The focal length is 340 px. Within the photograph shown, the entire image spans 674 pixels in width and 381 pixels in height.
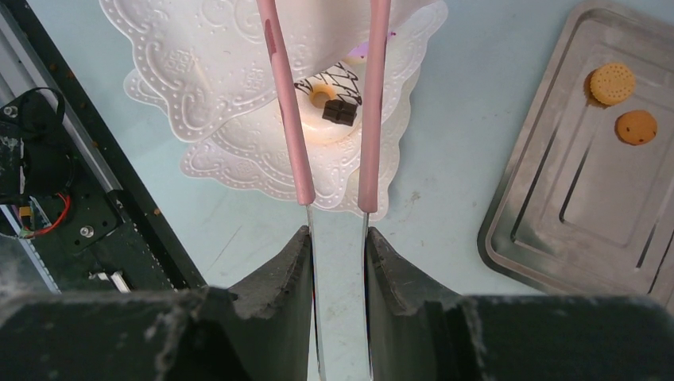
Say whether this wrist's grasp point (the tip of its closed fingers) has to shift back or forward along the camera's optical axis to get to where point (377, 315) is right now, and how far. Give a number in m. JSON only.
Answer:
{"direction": "back", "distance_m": 0.059}

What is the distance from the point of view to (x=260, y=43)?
0.161 m

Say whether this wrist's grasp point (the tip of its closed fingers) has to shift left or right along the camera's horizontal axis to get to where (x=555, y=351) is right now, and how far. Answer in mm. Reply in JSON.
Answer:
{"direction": "right", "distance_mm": 20}

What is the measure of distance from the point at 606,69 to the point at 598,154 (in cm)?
10.1

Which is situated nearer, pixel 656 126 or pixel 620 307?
pixel 620 307

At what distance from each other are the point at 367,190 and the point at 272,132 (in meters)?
0.169

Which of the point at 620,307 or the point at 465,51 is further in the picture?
the point at 465,51

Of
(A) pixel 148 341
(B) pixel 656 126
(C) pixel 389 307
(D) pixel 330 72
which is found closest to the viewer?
(A) pixel 148 341

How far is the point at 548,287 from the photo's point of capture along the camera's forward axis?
398 millimetres

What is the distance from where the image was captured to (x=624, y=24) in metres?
0.409

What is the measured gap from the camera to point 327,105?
251 millimetres

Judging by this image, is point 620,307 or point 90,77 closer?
point 620,307

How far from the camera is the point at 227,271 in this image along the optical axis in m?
0.411

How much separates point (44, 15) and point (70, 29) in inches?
1.50

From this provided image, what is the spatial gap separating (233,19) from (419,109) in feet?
0.959

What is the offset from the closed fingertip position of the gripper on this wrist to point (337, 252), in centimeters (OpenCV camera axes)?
(-0.2, 5.5, 26.0)

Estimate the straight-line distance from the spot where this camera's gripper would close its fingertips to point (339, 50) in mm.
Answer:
84

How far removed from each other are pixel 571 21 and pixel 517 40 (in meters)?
0.067

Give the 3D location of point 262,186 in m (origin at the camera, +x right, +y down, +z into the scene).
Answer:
(-0.089, -0.006, 0.397)

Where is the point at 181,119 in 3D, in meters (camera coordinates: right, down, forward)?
(-0.072, -0.032, 0.154)

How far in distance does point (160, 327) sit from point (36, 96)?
1.752 ft

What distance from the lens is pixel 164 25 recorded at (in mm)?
159

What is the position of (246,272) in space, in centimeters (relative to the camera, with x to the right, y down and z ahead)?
(-11.2, 9.8, 41.1)

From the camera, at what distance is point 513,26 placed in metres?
0.415

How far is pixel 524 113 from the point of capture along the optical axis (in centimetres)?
41.1

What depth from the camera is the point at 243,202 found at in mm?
414

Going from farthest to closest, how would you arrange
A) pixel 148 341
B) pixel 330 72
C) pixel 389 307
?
pixel 330 72, pixel 389 307, pixel 148 341
